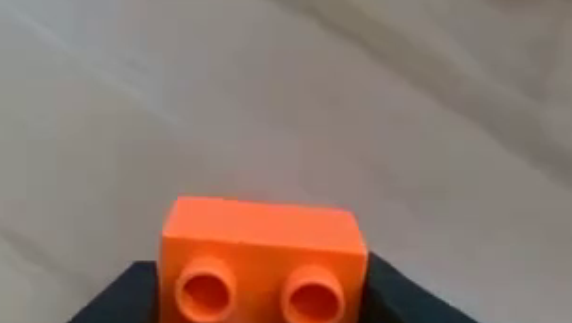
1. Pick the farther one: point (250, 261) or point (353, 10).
Point (353, 10).
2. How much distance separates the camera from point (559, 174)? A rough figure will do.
0.13 m.
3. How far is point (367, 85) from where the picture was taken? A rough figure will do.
0.13 m.
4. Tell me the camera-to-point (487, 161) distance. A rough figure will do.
0.13 m.
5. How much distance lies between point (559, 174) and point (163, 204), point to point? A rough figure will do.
0.08 m.
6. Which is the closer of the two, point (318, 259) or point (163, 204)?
Point (318, 259).
